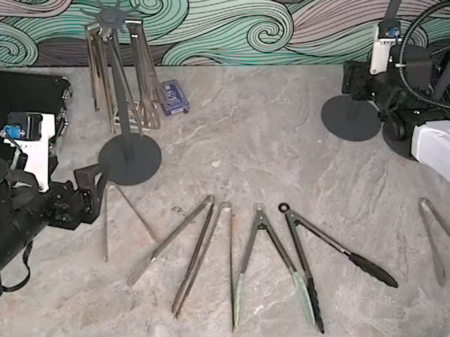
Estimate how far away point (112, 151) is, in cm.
106.7
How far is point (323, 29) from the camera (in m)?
1.203
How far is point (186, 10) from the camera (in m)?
1.164
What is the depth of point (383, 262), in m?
0.906
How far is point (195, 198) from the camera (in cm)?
100.0
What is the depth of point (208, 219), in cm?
95.7
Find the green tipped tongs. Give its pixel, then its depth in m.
(260, 224), 0.949 m
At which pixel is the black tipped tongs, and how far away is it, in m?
(297, 223), 0.952 m
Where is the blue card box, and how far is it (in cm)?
(174, 102), 114.4 cm
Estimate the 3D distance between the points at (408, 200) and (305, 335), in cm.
36.2
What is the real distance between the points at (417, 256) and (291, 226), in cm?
24.3
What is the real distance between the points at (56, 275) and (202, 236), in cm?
28.3
